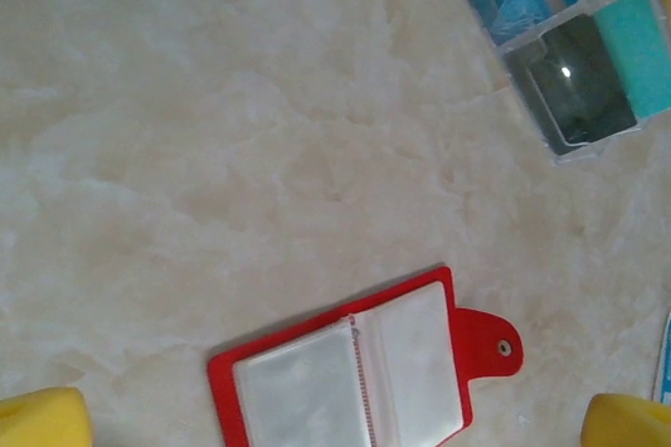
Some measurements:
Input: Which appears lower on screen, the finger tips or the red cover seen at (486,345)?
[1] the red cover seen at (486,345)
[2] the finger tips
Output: 2
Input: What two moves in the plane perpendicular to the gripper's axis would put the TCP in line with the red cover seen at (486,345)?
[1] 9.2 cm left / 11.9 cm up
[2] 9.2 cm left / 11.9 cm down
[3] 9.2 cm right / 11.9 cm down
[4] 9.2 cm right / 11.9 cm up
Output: 3
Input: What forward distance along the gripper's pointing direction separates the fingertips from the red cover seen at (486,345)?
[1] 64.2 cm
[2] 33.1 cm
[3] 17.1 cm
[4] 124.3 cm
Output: 3
